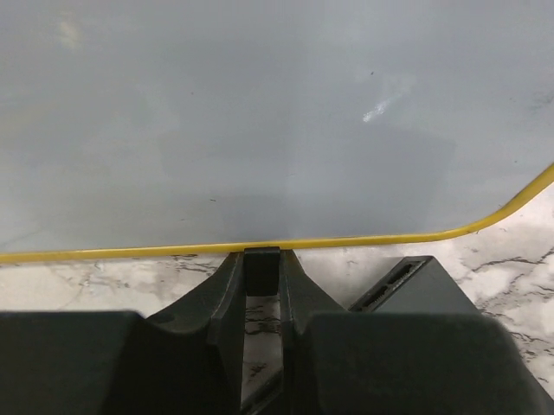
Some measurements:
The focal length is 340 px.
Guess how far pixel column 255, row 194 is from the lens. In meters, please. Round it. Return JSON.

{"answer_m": 0.16}

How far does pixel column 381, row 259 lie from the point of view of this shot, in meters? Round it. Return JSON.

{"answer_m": 0.16}

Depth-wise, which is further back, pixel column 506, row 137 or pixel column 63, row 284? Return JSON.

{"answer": "pixel column 506, row 137"}

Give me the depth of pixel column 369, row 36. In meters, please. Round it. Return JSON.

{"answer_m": 0.17}

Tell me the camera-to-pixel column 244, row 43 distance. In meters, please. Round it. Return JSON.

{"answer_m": 0.17}

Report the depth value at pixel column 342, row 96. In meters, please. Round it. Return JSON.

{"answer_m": 0.17}

